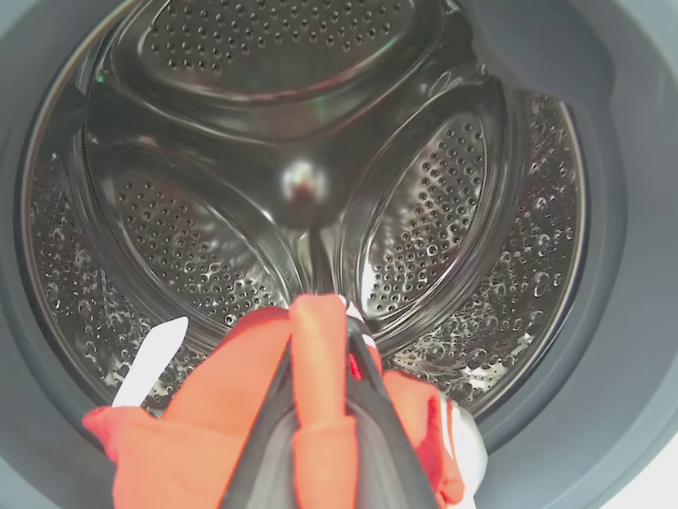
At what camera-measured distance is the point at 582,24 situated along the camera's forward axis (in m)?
0.139

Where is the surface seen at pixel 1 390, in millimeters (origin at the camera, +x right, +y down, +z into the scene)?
(-154, 62, 168)

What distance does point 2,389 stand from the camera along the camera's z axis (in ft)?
0.554

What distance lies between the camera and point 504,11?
0.487 ft

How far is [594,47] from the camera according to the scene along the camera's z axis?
0.471 feet

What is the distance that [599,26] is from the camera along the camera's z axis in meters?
0.134

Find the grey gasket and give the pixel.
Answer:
(648,218)

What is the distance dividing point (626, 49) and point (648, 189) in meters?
0.056

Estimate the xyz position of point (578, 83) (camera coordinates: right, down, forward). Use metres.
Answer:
(0.090, -0.065, 0.157)

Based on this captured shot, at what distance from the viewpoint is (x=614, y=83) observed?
14.8 cm

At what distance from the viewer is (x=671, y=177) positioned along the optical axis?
147 millimetres

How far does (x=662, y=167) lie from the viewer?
0.487 ft
